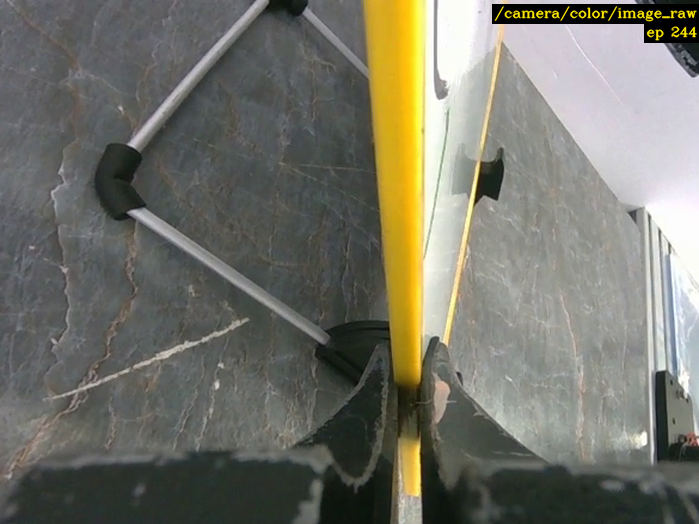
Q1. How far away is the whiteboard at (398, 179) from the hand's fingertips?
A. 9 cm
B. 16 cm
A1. A

